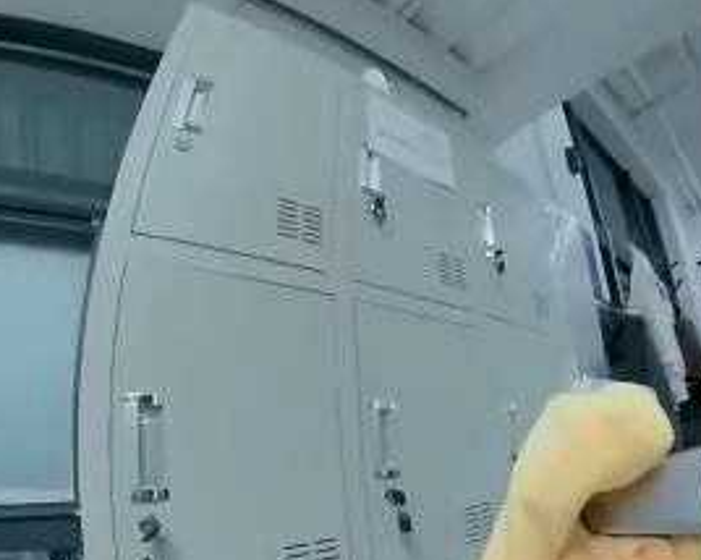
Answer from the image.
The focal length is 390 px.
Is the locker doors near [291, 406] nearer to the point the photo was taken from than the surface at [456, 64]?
yes
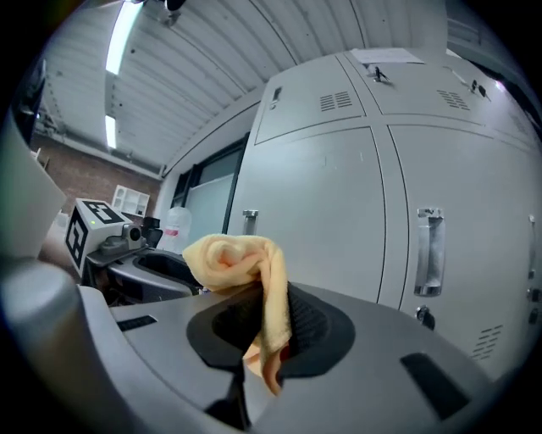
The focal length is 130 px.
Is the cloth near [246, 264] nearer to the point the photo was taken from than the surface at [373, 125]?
yes
